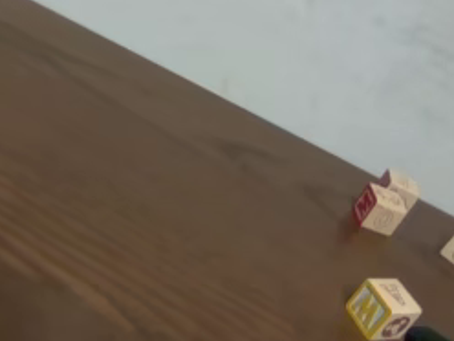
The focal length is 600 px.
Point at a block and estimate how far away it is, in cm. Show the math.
Location: (383, 308)
Edges: (361, 330), (403, 289)
Apparent size = √((403 - 361)² + (330 - 289)²) = 59 px
Actual size ≈ 4.0 cm
Depth = focal length × actual size / apparent size = 600 × 4.0 / 59 = 40.7 cm
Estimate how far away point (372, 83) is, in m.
0.585
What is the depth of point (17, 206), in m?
0.376
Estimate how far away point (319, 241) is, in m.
0.479
